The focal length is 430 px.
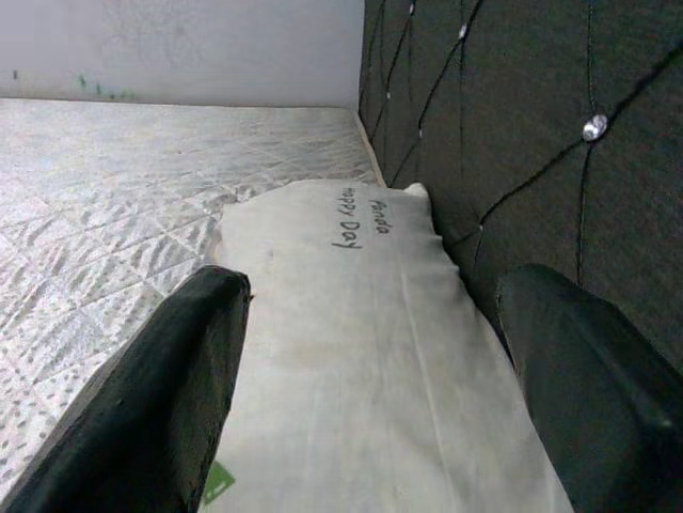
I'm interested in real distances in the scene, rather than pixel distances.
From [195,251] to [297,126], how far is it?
597 millimetres

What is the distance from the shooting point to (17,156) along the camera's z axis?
96.9cm

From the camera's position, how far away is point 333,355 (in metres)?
0.345

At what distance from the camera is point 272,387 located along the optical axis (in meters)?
0.334

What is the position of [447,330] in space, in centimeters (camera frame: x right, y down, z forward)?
(9.3, 7.0, 38.5)

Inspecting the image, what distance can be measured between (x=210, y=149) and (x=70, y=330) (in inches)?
23.69

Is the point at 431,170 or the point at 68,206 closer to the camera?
the point at 431,170

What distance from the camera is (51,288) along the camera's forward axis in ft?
2.061

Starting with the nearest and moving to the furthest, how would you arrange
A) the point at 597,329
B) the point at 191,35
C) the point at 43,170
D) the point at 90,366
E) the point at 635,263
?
1. the point at 597,329
2. the point at 635,263
3. the point at 90,366
4. the point at 43,170
5. the point at 191,35

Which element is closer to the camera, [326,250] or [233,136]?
[326,250]

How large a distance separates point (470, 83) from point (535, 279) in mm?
475

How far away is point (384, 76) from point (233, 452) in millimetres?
852

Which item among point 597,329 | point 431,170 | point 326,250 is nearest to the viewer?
point 597,329

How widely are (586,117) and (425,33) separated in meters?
0.436

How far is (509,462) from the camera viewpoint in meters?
0.290

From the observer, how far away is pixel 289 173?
96.7 cm

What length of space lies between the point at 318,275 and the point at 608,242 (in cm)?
24.2

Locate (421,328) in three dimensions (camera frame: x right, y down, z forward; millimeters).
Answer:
(67, 66, 375)

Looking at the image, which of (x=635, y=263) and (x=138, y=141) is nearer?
(x=635, y=263)

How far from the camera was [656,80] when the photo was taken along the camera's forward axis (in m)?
0.253

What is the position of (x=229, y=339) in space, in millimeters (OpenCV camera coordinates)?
(-23, 17, 87)

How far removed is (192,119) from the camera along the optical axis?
121.7 centimetres

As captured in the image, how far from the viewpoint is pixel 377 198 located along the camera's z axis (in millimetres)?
570
